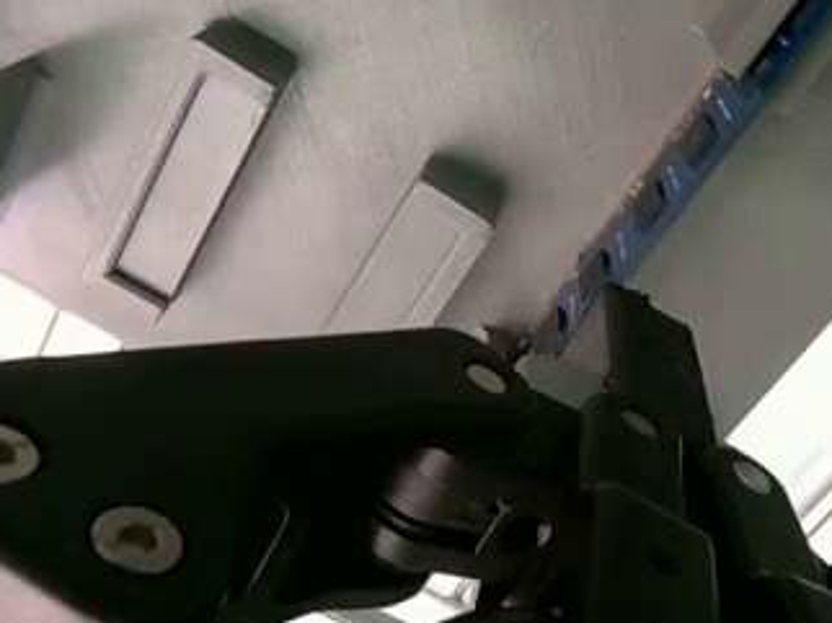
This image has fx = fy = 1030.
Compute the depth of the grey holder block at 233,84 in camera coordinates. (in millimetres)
Roughly 185 mm.
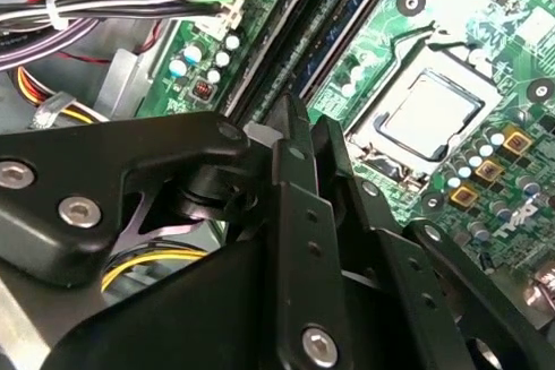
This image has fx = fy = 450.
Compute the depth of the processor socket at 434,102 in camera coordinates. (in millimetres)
Roughly 205 mm.
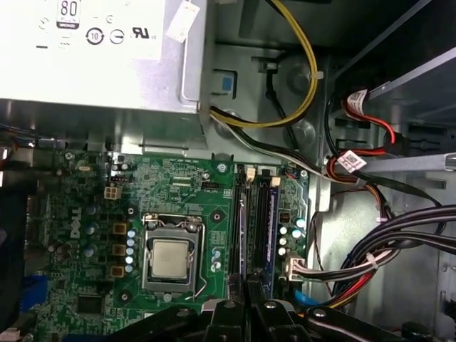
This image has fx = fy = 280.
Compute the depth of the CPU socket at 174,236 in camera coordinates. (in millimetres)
Roughly 242 mm.
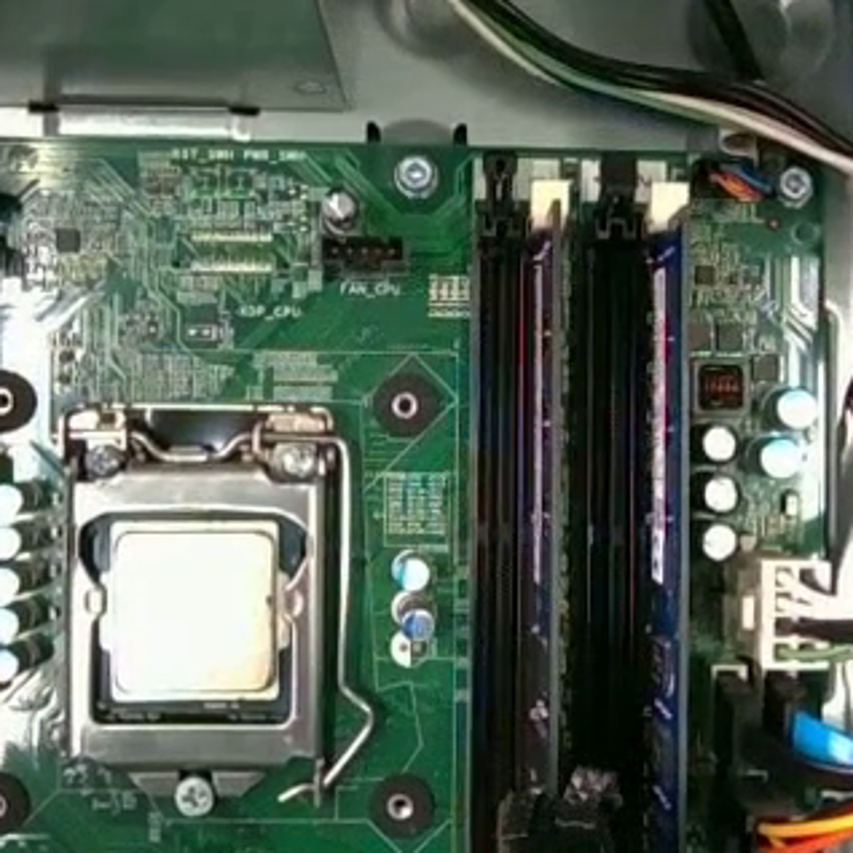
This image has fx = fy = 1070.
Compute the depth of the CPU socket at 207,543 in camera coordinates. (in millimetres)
Roughly 193 mm.
